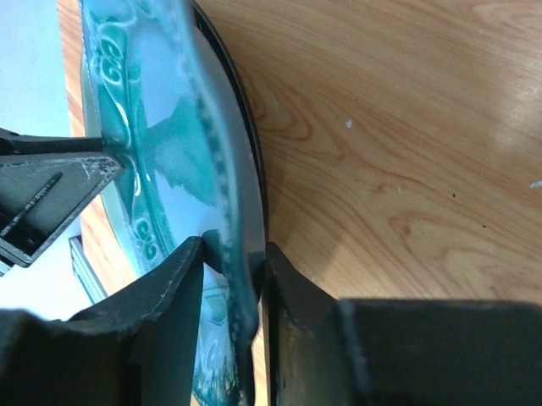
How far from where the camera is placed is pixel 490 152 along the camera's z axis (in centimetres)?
11.0

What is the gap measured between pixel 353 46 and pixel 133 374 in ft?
0.407

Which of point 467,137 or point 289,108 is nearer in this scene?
point 467,137

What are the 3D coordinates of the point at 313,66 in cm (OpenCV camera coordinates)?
(1.7, -5.5, 14.7)

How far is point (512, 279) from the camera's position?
116 mm

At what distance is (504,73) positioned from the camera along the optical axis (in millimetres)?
103

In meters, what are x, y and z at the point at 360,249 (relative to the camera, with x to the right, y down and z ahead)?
(0.037, 0.020, 0.155)

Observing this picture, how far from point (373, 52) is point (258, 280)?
0.293 feet

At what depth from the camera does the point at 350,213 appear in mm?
154

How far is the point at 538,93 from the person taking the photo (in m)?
0.099

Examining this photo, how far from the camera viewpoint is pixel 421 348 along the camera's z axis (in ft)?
0.104

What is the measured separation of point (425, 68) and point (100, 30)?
0.134 metres

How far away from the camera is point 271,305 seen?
80 millimetres

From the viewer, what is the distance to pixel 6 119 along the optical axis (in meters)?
0.422

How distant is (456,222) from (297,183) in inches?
2.77

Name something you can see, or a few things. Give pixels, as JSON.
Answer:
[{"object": "teal scalloped plate", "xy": [163, 127]}]

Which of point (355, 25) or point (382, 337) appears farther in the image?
point (355, 25)

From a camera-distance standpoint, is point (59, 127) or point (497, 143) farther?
point (59, 127)
